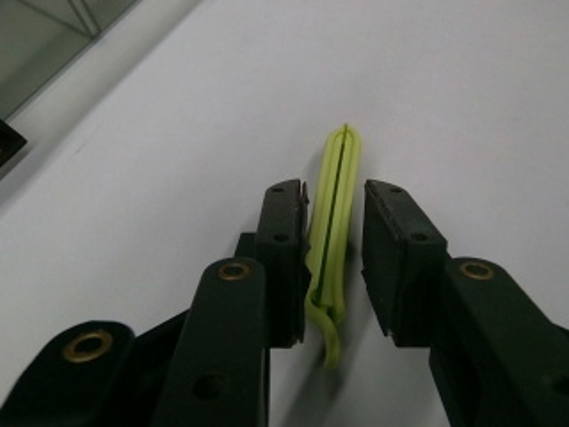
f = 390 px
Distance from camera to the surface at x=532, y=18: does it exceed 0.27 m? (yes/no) no
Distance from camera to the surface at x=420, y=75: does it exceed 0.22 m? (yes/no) no
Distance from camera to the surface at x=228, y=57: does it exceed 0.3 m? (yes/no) no
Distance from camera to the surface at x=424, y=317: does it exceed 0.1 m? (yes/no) no
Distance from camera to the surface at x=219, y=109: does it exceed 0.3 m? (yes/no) no
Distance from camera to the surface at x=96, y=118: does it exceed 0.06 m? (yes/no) yes
